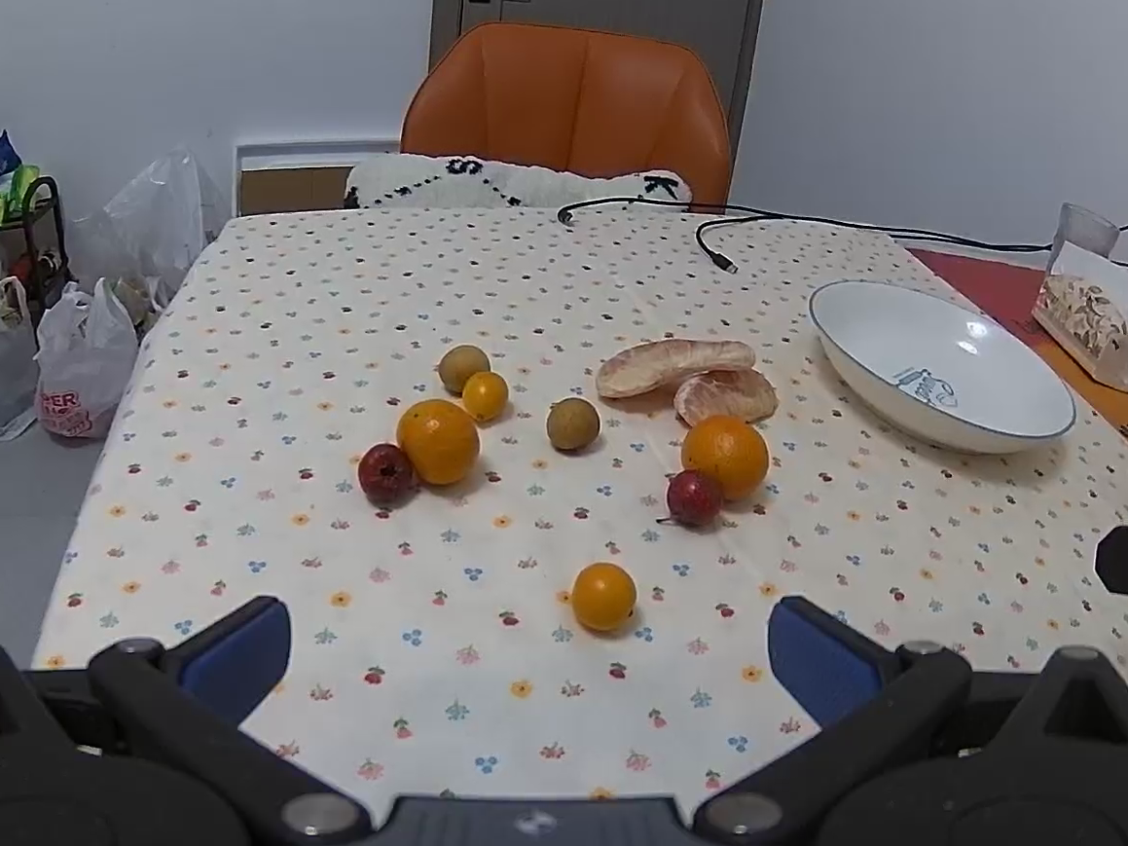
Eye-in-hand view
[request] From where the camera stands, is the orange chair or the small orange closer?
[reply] The small orange.
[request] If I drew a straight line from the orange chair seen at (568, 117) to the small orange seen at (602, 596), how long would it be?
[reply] ~94 cm.
